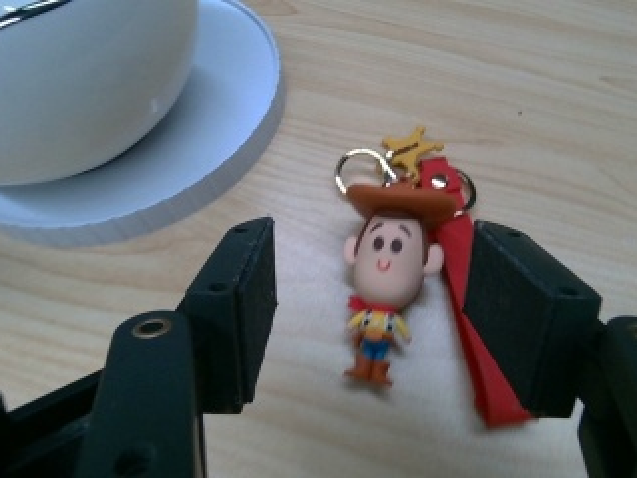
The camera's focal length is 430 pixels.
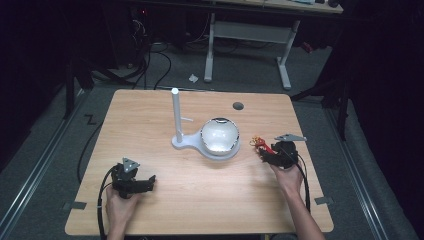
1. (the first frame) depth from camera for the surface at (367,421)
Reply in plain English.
Around 5.6 in.
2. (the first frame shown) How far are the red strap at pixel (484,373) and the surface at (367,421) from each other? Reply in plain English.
Just about 1.6 in.
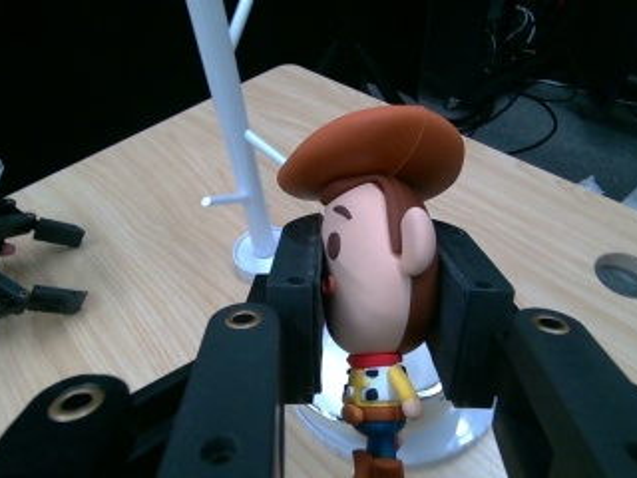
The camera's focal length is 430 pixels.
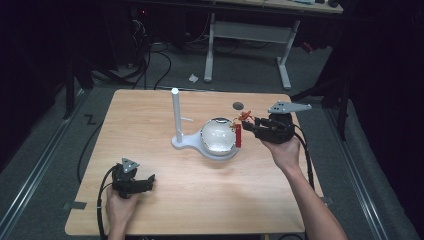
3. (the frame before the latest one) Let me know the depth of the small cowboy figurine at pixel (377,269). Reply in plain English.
I'd say 3.4 in.
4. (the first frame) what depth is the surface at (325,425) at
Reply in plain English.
Roughly 5.6 in from the viewpoint.
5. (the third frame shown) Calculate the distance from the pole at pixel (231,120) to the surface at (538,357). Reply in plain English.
My estimate is 10.3 in.
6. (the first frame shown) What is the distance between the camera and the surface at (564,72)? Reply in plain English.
Close to 8.6 in.
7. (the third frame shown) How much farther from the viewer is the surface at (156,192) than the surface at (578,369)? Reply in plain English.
Depth difference is 17.0 in.
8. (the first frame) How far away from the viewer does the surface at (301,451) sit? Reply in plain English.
Somewhere near 5.5 in.
